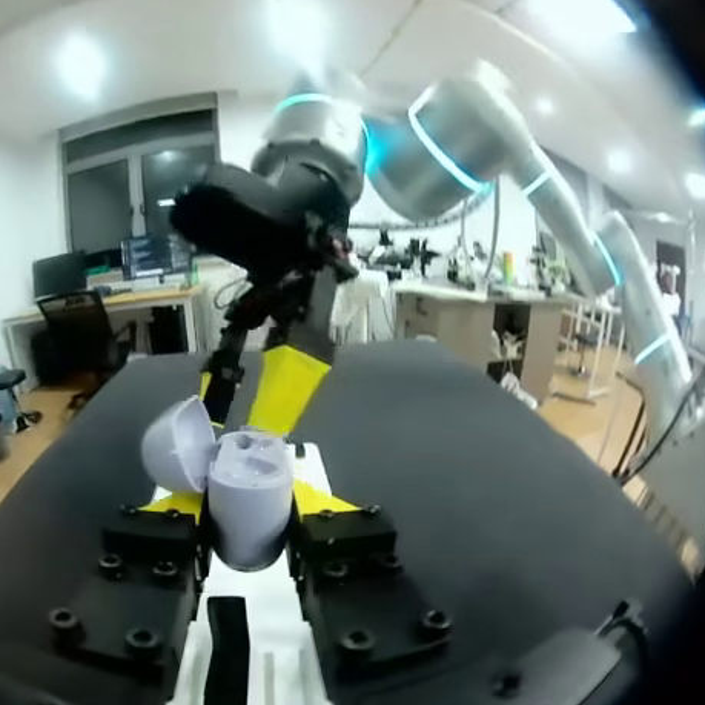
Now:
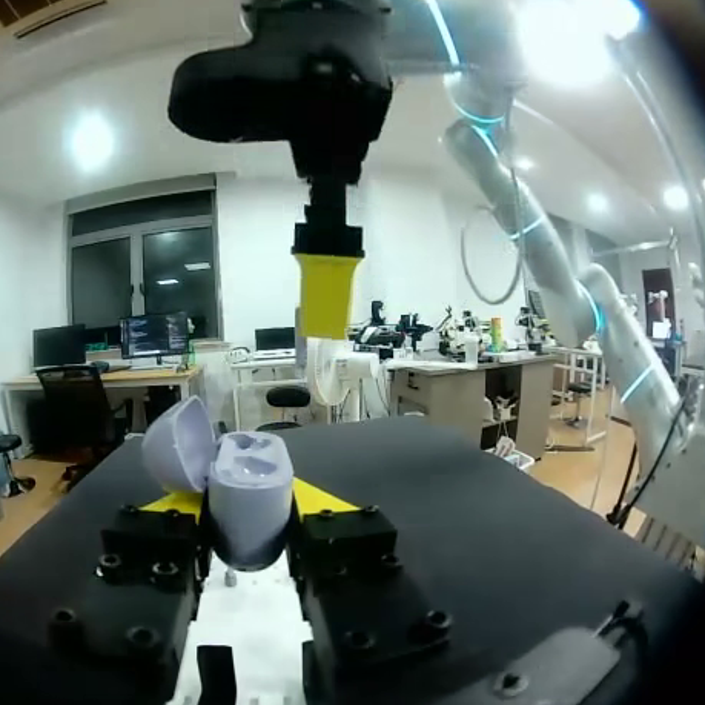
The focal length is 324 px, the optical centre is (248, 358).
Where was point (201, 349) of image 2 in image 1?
[204, 267]
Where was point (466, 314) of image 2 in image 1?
[476, 244]
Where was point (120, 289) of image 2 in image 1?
[120, 210]
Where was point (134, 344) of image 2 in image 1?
[136, 265]
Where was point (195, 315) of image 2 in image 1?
hidden
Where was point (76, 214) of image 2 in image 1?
[70, 141]
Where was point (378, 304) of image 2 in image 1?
[387, 226]
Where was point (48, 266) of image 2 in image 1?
[44, 196]
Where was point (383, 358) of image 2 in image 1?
[391, 279]
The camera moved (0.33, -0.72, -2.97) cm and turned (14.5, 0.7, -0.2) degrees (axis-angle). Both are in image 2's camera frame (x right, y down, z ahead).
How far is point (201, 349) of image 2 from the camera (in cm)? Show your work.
Match in image 1: (204, 267)
Lens distortion: small
Corrected for the turn = (204, 267) rotated by (-14.5, -0.7, 0.2) degrees = (202, 351)
Parallax in y = 351 - 349 = 2 px, too small to triangulate
Depth by eye ~ 278.7 cm
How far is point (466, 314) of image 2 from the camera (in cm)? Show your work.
Match in image 1: (476, 244)
Lens distortion: too large to triangulate
Depth by eye ~ 206.5 cm
